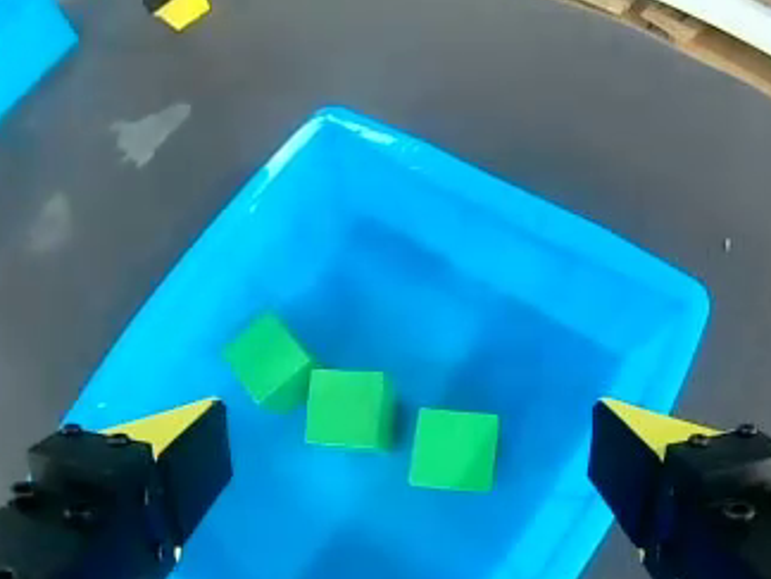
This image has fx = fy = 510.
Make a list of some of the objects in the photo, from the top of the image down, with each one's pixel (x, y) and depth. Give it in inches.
- green cube: [267, 358]; 7.5 in
- green cube: [348, 408]; 7.0 in
- green cube: [453, 451]; 6.6 in

